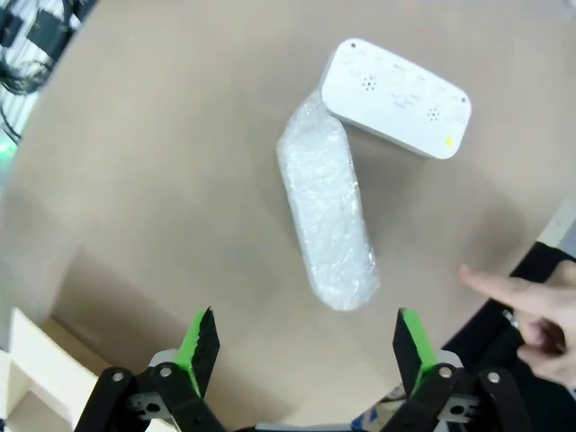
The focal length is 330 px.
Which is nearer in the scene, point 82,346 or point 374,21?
point 374,21

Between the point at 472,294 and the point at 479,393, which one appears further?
the point at 472,294

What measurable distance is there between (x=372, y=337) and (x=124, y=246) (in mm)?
312

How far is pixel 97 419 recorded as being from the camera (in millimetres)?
72

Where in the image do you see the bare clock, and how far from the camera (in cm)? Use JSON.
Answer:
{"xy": [396, 98], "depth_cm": 25.3}

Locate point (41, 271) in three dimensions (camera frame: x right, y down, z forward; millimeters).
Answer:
(-335, 63, 350)

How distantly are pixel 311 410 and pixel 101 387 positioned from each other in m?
0.399

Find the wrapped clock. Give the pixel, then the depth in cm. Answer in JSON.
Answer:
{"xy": [328, 211], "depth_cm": 24.8}

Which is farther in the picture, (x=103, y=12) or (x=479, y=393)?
(x=103, y=12)

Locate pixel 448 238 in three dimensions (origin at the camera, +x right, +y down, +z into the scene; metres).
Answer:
(0.180, 0.015, 0.337)

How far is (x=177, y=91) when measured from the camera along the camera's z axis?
0.293 meters

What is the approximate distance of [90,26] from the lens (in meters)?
0.267

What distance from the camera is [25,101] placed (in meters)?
0.414

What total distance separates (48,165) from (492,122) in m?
0.516

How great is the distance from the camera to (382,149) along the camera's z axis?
0.311 meters

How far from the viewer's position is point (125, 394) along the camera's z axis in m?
0.088

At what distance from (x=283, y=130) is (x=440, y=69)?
178 millimetres

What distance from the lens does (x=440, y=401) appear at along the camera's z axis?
8.0cm

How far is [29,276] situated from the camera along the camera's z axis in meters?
0.353
